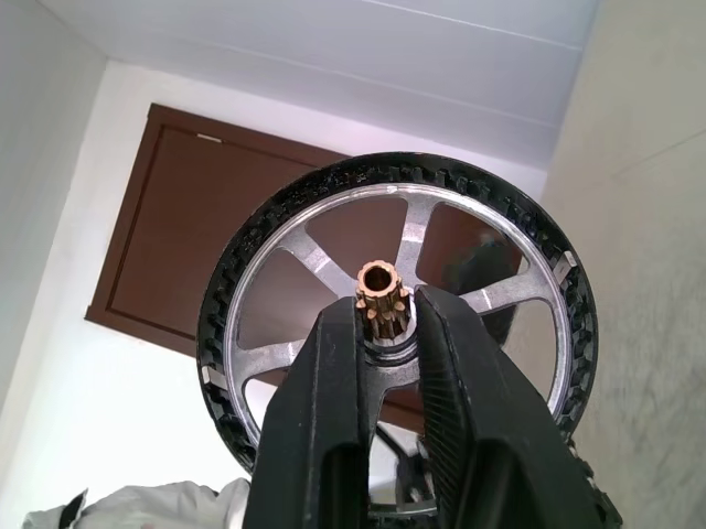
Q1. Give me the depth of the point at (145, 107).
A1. 128.4 cm

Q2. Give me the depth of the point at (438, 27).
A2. 92.6 cm

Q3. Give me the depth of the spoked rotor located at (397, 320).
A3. 9.4 cm

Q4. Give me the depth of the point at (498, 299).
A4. 11.0 cm

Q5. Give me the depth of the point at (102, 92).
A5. 129.4 cm

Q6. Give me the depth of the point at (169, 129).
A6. 127.7 cm

